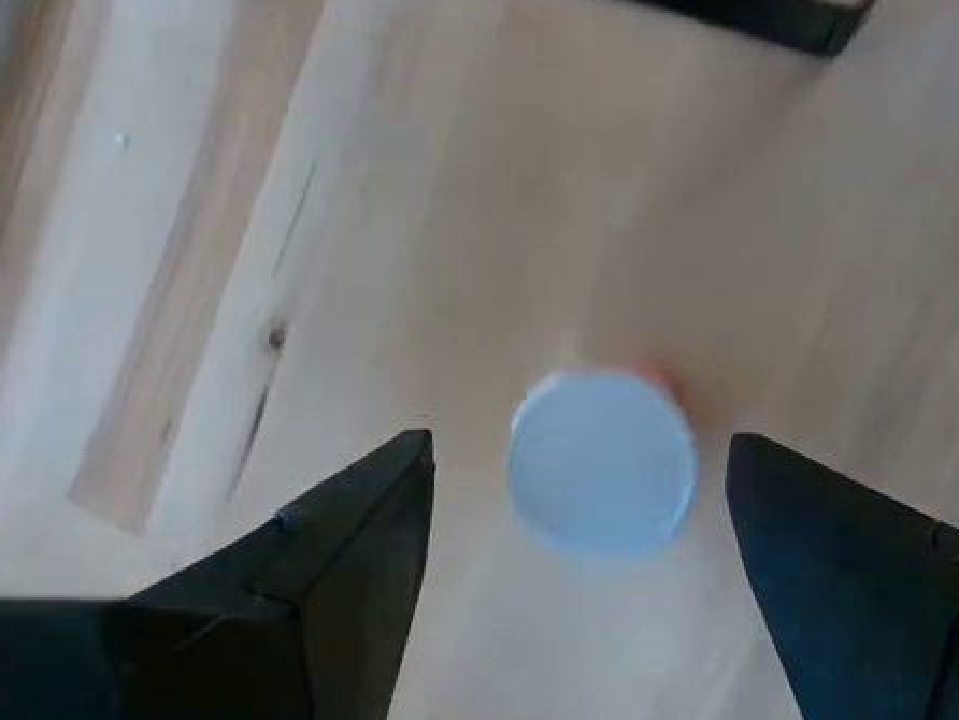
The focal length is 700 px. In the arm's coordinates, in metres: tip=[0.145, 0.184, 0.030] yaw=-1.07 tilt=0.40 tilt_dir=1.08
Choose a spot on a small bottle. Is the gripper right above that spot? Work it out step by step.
Small bottle: pixel (596, 463)
Where the gripper would land: (596, 467)
Error right in the picture ≈ 0.002 m
Error up in the picture ≈ 0.004 m
Picture right, in the arm's axes = (cos(yaw), sin(yaw)) = (cos(-1.07), sin(-1.07)) = (0.480, -0.877)
Picture up, in the arm's axes = (-sin(yaw), cos(yaw)) = (0.877, 0.480)
Move = error right * picture right + error up * picture up = 0.002 * (0.480, -0.877) + 0.004 * (0.877, 0.480) = (0.004, 0.000) m
New position = tip + move = (0.145, 0.184) + (0.004, 0.000) = (0.149, 0.184) m
Length of the move = sqrt(0.004^2 + 0.000^2) = 0.004 m
Lined up (within 0.02 m)? 0.004 < 0.02, so yes
